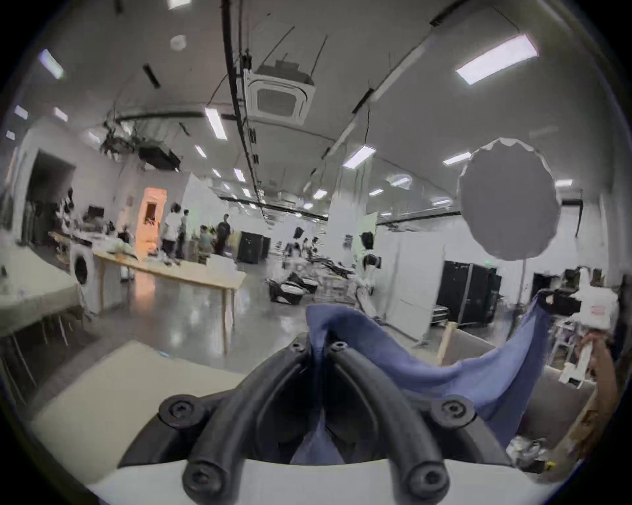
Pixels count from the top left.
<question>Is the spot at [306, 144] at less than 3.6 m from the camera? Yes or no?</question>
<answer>No</answer>
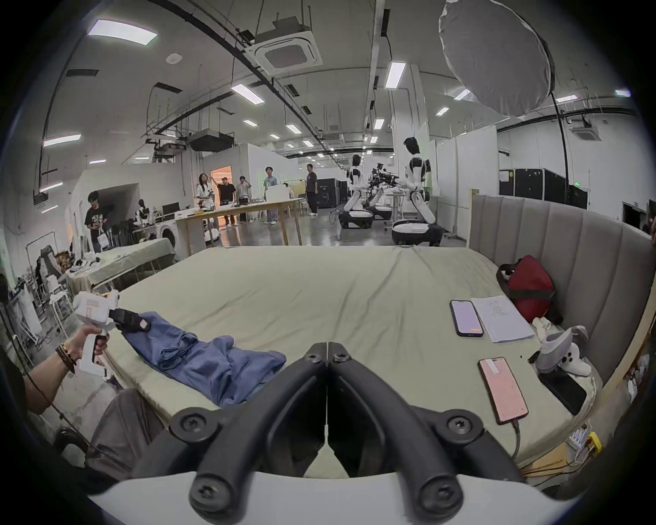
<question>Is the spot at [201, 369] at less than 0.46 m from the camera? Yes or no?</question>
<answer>Yes</answer>
